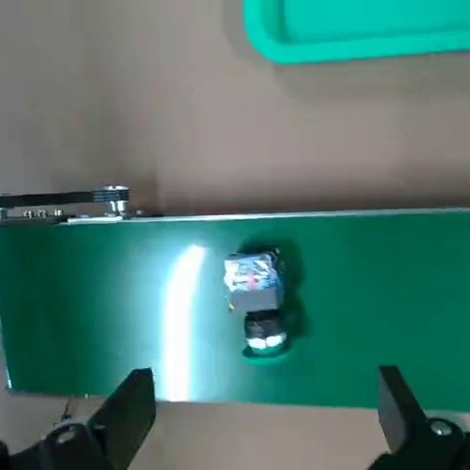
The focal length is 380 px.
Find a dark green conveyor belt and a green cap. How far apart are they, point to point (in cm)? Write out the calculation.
Dark green conveyor belt: at (446, 305), depth ≈ 26.7 cm
Green cap: at (266, 352), depth ≈ 27.8 cm
Offset in the image plane ≈ 13.2 cm
Depth offset = 27.8 - 26.7 = 1.1 cm
Distance = √(offset in the image plane² + depth offset²) = √(13.2² + 1.1²) = 13.2 cm
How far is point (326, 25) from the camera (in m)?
0.315
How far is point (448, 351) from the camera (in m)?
0.271
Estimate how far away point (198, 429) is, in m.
0.396
